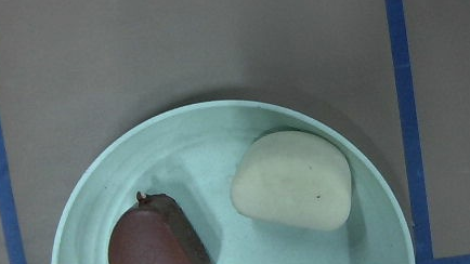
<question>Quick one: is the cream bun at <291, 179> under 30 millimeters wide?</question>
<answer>No.</answer>
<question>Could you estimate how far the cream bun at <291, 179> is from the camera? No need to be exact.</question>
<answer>The cream bun at <291, 179> sits about 25 centimeters away.</answer>
